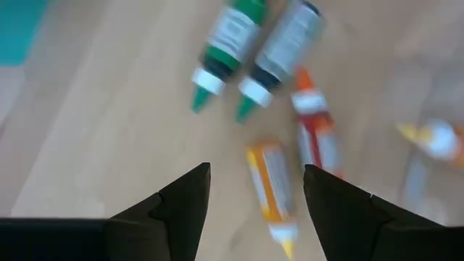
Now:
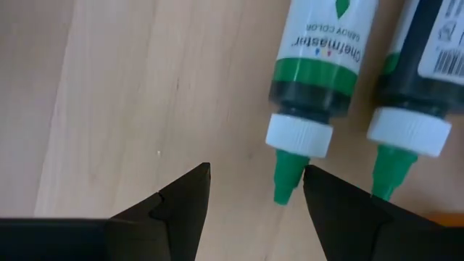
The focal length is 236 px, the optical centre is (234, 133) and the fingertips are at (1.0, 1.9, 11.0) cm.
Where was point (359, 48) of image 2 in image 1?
[238, 48]
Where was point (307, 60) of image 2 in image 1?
[214, 47]
